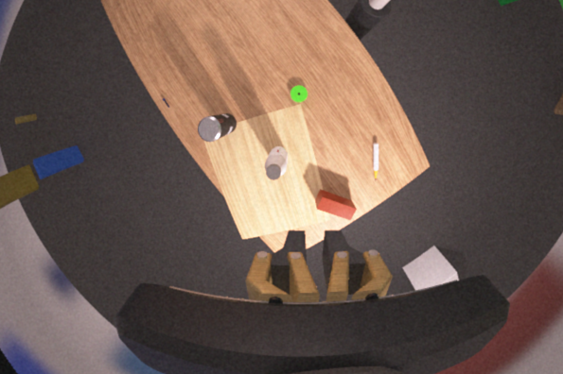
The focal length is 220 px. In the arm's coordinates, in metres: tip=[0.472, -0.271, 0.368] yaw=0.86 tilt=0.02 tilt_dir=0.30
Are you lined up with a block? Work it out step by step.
Block: at (335, 205)
Where the gripper would land: (299, 135)
Error right in the image ≈ 0.094 m
Error up in the image ≈ -0.171 m
Image right, in the arm's axes = (cos(yaw), sin(yaw)) = (cos(0.86), sin(0.86)) = (0.652, 0.758)
Image up, in the arm's axes = (-sin(yaw), cos(yaw)) = (-0.758, 0.652)
Move = error right × image right + error up × image up = 0.094 × (0.652, 0.758) + (-0.171) × (-0.758, 0.652) = (0.191, -0.040) m
Goal = tip + move = (0.472, -0.271) + (0.191, -0.040) = (0.663, -0.311) m
Length of the move = √(0.191² + (-0.040)²) = 0.195 m
Lined up (within 0.02 m)? 0.195 ≥ 0.02, so no
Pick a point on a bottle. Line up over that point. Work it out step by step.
Bottle: at (276, 162)
Where the gripper would land: (299, 135)
Error right in the image ≈ -0.048 m
Error up in the image ≈ -0.038 m
Image right, in the arm's axes = (cos(yaw), sin(yaw)) = (cos(0.86), sin(0.86)) = (0.652, 0.758)
Image up, in the arm's axes = (-sin(yaw), cos(yaw)) = (-0.758, 0.652)
Move = error right × image right + error up × image up = -0.048 × (0.652, 0.758) + (-0.038) × (-0.758, 0.652) = (-0.002, -0.061) m
Goal = tip + move = (0.472, -0.271) + (-0.002, -0.061) = (0.470, -0.332) m
Length of the move = √((-0.002)² + (-0.061)²) = 0.061 m
Lined up already (within 0.02 m)? 0.061 ≥ 0.02, so no
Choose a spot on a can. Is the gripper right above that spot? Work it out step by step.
Can: at (216, 127)
Where the gripper would land: (299, 135)
Error right in the image ≈ -0.170 m
Error up in the image ≈ 0.037 m
Image right, in the arm's axes = (cos(yaw), sin(yaw)) = (cos(0.86), sin(0.86)) = (0.652, 0.758)
Image up, in the arm's axes = (-sin(yaw), cos(yaw)) = (-0.758, 0.652)
Move = error right × image right + error up × image up = -0.170 × (0.652, 0.758) + 0.037 × (-0.758, 0.652) = (-0.139, -0.105) m
Goal = tip + move = (0.472, -0.271) + (-0.139, -0.105) = (0.333, -0.376) m
Length of the move = √((-0.139)² + (-0.105)²) = 0.174 m
Lined up (within 0.02 m)? 0.174 ≥ 0.02, so no
